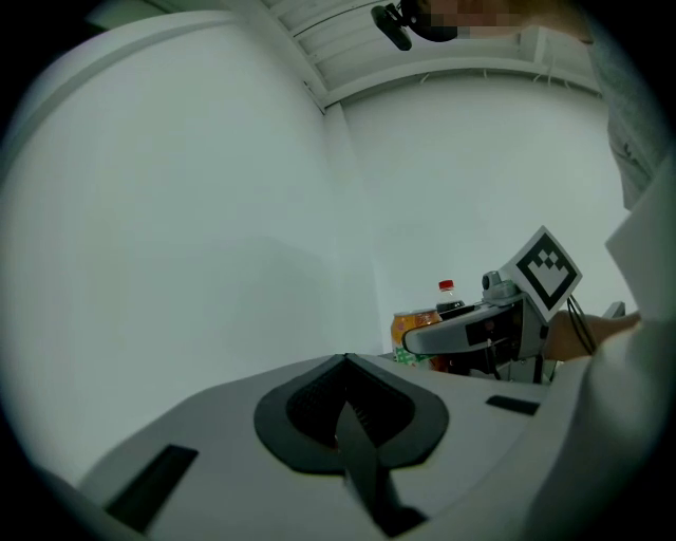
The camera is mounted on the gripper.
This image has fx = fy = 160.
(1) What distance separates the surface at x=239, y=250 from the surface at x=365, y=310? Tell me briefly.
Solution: Close to 50.2 centimetres.
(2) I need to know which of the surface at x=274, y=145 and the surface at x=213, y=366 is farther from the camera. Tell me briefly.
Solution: the surface at x=274, y=145
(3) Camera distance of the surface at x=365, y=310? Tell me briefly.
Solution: Estimated at 62.9 centimetres.
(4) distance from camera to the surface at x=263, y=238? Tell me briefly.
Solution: 34.7 centimetres, roughly.
